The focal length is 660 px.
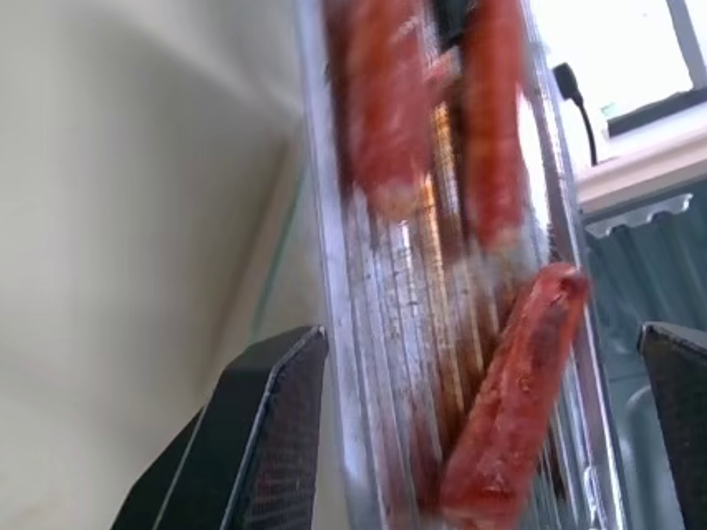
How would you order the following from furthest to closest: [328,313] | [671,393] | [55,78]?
[55,78] > [328,313] > [671,393]

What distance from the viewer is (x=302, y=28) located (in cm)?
13.6

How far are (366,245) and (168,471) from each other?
6.7 cm

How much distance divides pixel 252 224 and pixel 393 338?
5.08 inches

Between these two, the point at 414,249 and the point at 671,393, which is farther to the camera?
the point at 414,249

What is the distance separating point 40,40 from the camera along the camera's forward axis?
0.193 metres

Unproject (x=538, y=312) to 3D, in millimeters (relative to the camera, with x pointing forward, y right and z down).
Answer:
(152, 44, 11)

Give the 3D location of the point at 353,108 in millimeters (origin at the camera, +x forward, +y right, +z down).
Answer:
(127, 0, -30)

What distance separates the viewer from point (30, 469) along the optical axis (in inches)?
5.82

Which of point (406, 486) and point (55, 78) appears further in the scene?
point (55, 78)

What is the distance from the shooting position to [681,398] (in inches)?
3.34

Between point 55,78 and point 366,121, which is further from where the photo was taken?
point 55,78

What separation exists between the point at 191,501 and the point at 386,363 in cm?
7.0

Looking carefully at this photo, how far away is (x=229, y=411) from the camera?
7.2 cm

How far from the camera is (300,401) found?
0.084 metres

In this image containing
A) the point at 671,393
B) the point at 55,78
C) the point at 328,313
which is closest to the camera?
the point at 671,393

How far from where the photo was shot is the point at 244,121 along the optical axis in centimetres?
26.6

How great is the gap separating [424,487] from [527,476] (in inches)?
0.83

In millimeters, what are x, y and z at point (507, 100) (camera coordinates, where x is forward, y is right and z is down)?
(160, 38, -40)

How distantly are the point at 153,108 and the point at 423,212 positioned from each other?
123mm

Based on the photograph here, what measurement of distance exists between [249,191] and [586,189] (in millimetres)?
190

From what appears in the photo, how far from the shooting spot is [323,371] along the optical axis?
0.112m

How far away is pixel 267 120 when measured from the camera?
0.923 ft
